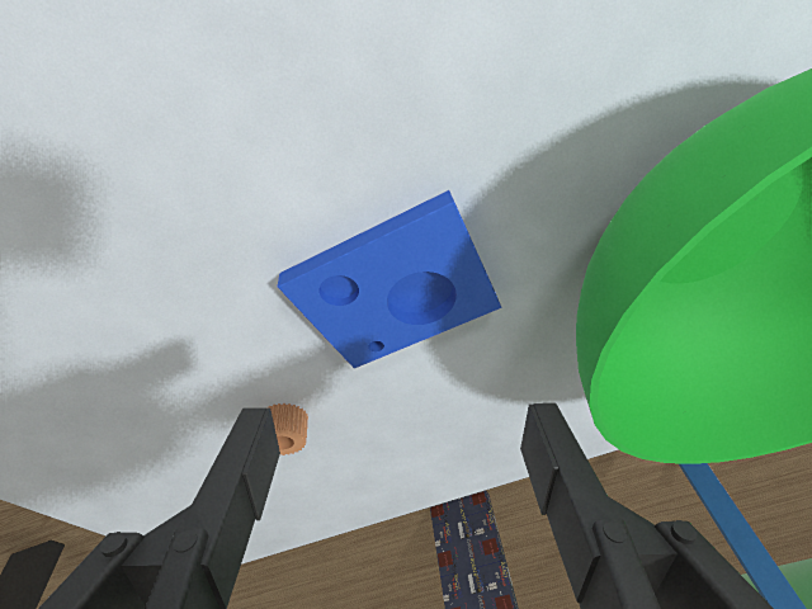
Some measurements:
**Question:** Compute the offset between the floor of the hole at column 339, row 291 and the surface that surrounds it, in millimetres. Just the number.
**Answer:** 5

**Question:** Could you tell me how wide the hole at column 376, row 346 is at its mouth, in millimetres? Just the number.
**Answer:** 8

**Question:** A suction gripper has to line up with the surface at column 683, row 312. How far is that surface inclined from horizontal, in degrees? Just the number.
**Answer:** 39

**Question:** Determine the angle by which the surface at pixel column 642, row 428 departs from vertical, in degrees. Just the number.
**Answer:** 11

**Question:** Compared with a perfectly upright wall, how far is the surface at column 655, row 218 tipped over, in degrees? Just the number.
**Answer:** 16

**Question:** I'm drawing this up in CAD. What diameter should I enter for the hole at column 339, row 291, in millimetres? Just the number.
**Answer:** 18

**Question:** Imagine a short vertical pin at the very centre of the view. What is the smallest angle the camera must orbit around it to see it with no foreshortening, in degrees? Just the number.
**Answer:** 48

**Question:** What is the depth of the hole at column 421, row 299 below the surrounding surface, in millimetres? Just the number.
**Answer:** 9

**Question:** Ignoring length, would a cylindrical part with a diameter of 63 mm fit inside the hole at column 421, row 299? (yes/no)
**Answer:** no

